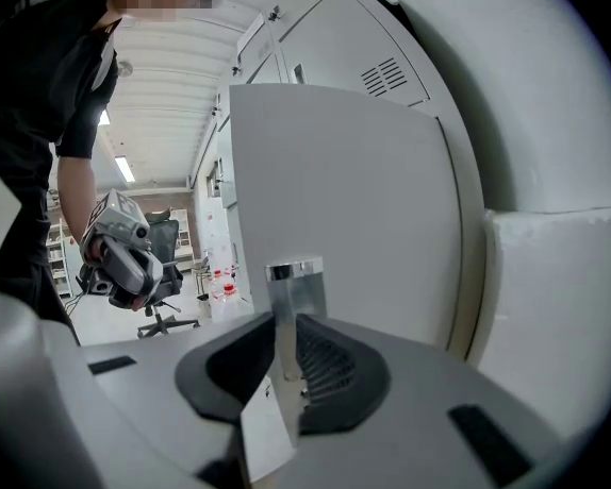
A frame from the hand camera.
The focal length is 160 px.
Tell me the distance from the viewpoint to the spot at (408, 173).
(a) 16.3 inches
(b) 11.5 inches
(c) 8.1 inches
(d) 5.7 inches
(d)

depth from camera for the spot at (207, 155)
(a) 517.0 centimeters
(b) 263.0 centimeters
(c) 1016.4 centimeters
(b)

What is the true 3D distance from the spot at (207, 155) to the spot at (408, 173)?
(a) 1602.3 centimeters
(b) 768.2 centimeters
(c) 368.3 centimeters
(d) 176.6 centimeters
(c)

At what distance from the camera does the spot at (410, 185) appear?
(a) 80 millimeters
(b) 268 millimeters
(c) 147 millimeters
(c)

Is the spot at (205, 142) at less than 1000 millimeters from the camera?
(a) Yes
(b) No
(b)

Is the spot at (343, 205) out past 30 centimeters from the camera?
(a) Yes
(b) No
(b)

